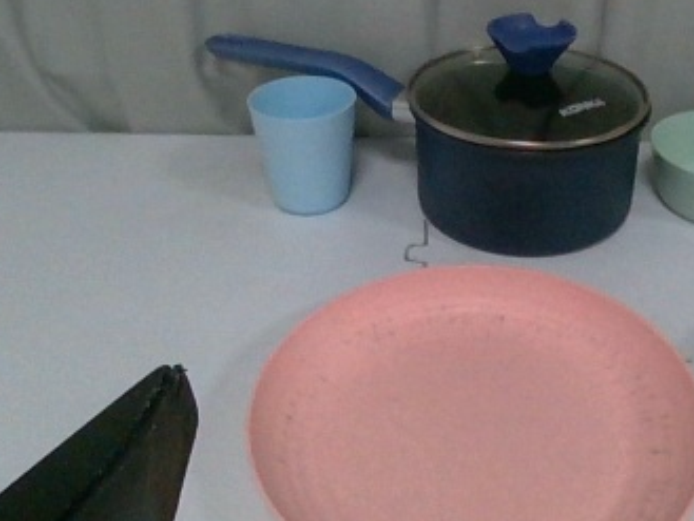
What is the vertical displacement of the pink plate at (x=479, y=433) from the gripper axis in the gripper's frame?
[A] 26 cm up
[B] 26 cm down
B

